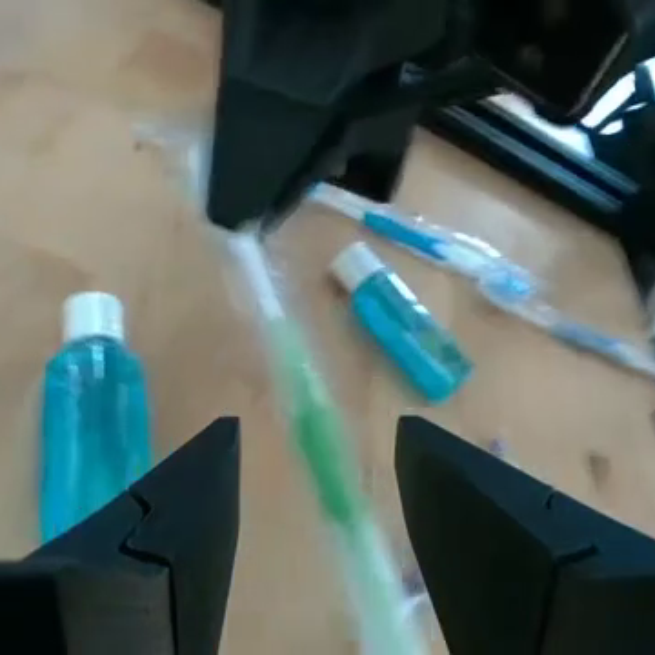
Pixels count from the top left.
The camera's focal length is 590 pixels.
Estimate how far from the lens the white cap at (93, 308) is. Measure in mm.
219 millimetres
Determine whether the white cap at (93, 308) is narrower than 60 millimetres. Reply YES or NO.
YES
